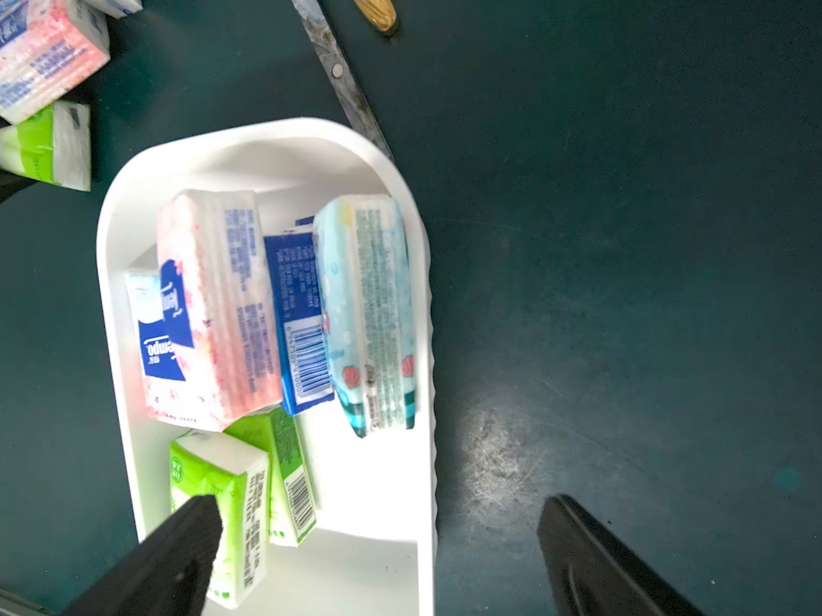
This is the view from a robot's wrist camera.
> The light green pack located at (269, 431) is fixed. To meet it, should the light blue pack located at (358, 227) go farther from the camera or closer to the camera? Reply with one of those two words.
farther
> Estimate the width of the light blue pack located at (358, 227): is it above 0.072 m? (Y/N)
N
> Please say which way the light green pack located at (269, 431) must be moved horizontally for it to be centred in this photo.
right
